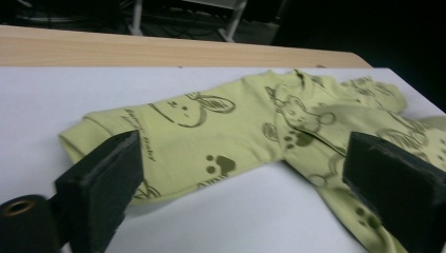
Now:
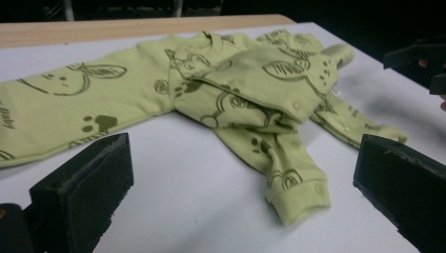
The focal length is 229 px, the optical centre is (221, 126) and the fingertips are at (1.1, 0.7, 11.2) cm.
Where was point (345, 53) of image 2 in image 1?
out of view
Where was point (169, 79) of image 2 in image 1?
[276, 124]
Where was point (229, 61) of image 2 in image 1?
[331, 113]
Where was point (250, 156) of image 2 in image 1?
[357, 228]
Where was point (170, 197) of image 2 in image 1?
out of view
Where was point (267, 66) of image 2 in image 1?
[381, 134]
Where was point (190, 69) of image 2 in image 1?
[293, 114]
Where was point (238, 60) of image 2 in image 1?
[343, 116]
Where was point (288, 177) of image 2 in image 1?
out of view
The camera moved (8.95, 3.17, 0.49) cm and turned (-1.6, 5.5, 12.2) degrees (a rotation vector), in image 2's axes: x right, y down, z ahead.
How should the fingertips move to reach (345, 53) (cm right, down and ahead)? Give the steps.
Match in image 1: out of view, so can't triangulate
Estimated depth ≈ 27.4 cm
Right of the camera ≈ 15.0 cm
Down from the camera ≈ -8.8 cm
Offset = (right, down, depth) − fingertips = (15.0, -8.8, 27.4) − (1.1, 0.7, 11.2) = (13.9, -9.5, 16.2) cm
Between the fingers? no
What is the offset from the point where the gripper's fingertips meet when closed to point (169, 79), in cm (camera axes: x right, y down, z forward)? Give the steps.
Match in image 1: (276, 124)
Lens distortion: small
Without the rotation = (276, 124) rotated by (1.6, -5.5, -12.2) degrees = (251, 109)
Shift in x = 251 − 169 = 82 px
Pixels from centre = 251 − 221 = 30 px
Depth = (focal length × move right − pixels from centre × move ahead) ÷ shift = (229 × 8.95 − 30 × 0.49) ÷ 82 = (2049.55 − 14.7) ÷ 82 = 2034.85 ÷ 82 = 24.8 cm
Right of the camera = (x − centre x) × depth ÷ focal length = (169 − 221) × 24.8 ÷ 229 = -5.6 cm
Down from the camera = (y − centre y) × depth ÷ focal length = (79 − 126) × 24.8 ÷ 229 = -5.1 cm
Offset = (right, down, depth) − fingertips = (-5.6, -5.1, 24.8) − (1.1, 0.7, 11.2) = (-6.7, -5.8, 13.6) cm
Between the fingers? no
